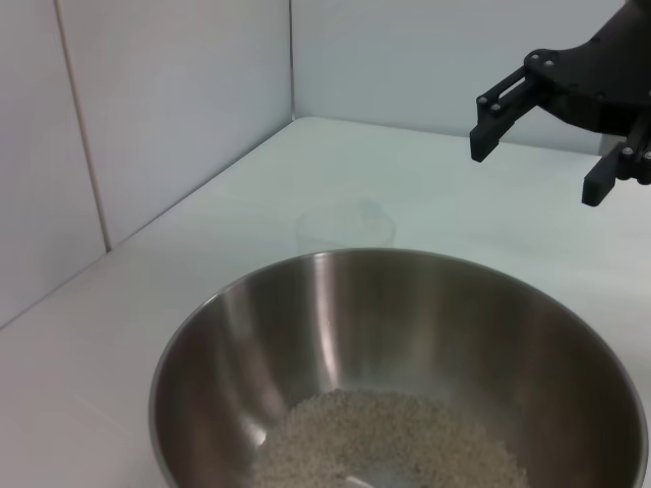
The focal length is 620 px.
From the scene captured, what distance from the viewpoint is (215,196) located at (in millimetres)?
642

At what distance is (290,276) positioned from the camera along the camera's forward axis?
0.383 m

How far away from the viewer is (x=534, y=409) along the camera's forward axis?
1.127 feet

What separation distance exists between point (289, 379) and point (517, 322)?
0.458 ft

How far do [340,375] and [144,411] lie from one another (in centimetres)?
12.4

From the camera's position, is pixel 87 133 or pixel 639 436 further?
pixel 87 133

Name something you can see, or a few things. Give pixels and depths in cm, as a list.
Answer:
- grain cup [344, 225]: 59.0 cm

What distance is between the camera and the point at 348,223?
59.3cm

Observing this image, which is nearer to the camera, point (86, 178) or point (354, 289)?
point (354, 289)

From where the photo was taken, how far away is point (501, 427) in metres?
0.358

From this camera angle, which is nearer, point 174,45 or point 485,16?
point 174,45

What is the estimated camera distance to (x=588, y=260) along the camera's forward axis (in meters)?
0.530

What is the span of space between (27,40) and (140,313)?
20.8 cm

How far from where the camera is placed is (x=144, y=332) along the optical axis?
0.456m

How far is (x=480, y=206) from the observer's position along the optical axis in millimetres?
616

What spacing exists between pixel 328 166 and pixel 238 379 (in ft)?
1.285

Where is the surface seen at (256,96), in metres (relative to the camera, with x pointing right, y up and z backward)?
(-0.074, 0.180, -0.741)

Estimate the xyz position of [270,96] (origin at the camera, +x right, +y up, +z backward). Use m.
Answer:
(-0.061, 0.188, -0.773)
